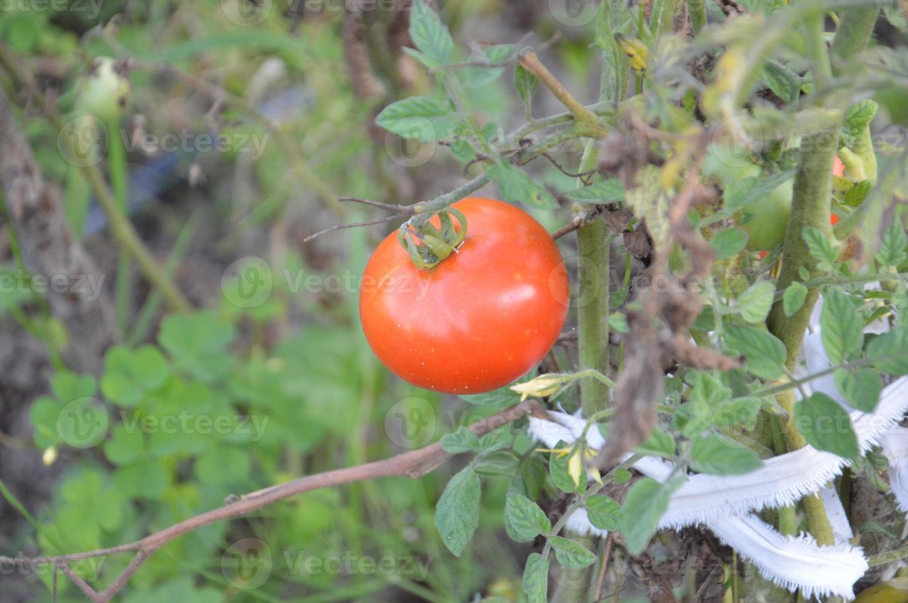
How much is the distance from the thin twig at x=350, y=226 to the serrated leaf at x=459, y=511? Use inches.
4.2 in.
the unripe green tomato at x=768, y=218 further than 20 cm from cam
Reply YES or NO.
YES.
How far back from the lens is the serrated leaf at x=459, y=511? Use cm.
39.1 cm.
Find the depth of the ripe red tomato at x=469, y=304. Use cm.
37.0 cm.
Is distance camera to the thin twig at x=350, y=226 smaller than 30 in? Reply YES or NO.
YES.
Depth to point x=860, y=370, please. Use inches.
12.9 in.
